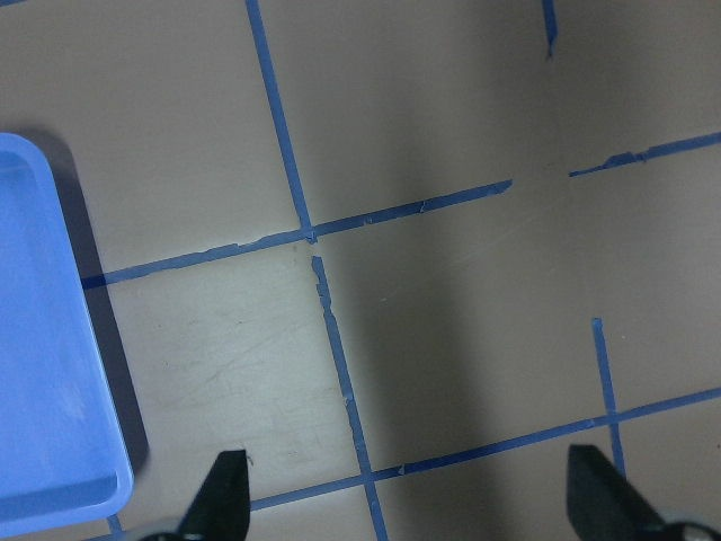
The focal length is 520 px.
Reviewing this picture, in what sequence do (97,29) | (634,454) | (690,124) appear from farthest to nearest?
(634,454) → (690,124) → (97,29)

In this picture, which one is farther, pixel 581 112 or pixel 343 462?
pixel 343 462

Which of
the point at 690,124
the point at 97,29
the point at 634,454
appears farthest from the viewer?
the point at 634,454

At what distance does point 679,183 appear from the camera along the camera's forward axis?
47.1 cm

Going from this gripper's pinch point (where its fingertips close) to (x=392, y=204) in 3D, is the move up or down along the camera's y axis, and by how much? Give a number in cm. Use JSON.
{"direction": "up", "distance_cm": 11.6}

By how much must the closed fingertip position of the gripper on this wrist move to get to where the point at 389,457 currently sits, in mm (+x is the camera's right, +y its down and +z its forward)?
(11, 118, 332)

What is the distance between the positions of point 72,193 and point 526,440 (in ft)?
1.528

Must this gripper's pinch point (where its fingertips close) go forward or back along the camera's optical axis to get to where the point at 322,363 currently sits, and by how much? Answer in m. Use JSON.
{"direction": "forward", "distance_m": 0.315}

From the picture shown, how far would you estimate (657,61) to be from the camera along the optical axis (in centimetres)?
45.4

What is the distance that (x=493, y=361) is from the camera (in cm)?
48.4

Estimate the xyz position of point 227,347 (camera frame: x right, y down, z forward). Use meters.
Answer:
(-0.124, 0.070, 0.468)

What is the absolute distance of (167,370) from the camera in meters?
0.467

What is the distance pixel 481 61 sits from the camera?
0.445 metres

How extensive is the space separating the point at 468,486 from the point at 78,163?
45.6cm

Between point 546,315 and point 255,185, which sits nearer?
point 255,185

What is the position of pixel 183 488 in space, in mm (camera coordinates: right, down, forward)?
(-170, 204, 484)

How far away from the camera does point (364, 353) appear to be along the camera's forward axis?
476 millimetres

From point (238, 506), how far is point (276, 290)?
33.5 centimetres

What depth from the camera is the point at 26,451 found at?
0.465 m

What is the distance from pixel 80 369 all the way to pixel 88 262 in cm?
9.5

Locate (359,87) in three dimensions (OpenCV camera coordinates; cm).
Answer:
(-0.5, -15.5, 44.2)

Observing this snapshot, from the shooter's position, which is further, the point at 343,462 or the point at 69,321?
the point at 343,462

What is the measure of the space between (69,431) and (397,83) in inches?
16.56

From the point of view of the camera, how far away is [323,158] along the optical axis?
1.472 ft

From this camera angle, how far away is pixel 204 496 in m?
0.120

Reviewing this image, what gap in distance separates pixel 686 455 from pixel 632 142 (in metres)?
0.311

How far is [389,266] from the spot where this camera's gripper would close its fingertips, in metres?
0.311
